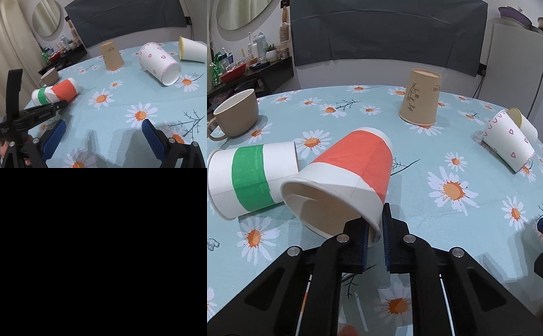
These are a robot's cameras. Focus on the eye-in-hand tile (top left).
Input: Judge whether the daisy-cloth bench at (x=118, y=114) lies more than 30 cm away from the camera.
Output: No.
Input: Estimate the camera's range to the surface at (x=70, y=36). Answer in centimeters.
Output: That's 103.3 cm.
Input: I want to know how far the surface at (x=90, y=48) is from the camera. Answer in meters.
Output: It's about 1.089 m away.
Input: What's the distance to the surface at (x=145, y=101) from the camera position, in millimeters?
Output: Roughly 166 mm.
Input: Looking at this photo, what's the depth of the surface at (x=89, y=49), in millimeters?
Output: It's roughly 1097 mm from the lens.
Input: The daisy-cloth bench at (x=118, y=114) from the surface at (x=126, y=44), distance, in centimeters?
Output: I'd say 91.4 cm.
